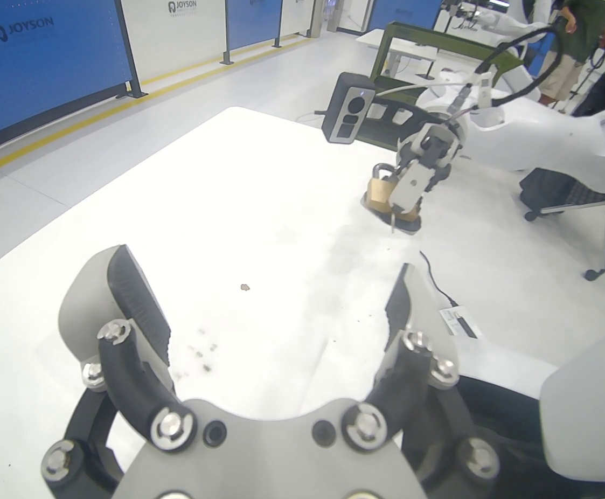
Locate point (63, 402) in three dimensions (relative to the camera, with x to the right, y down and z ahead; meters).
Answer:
(-0.248, 0.160, 0.230)

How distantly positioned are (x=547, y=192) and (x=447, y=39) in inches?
45.09

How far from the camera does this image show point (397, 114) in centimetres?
32.1

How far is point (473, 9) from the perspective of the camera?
165.3cm

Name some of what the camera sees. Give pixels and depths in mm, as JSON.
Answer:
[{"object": "thin metal stub", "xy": [393, 219], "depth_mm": 230}]

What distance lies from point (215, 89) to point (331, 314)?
2.822 m

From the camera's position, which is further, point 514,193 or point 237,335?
point 514,193

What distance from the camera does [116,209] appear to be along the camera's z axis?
419mm

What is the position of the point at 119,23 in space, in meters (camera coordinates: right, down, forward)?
(-1.347, -1.683, 1.678)

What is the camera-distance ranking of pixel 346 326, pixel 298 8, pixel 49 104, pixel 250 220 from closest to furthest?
pixel 346 326
pixel 250 220
pixel 49 104
pixel 298 8

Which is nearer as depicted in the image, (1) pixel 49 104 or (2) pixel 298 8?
(1) pixel 49 104

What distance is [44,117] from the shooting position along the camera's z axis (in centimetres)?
149.9

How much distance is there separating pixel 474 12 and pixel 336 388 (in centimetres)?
243.7

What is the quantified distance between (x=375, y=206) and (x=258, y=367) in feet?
0.724

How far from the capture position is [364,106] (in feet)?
0.892

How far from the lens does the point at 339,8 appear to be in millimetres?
4606

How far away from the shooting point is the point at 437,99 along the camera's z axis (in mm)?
325

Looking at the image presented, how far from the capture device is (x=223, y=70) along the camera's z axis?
2.836m
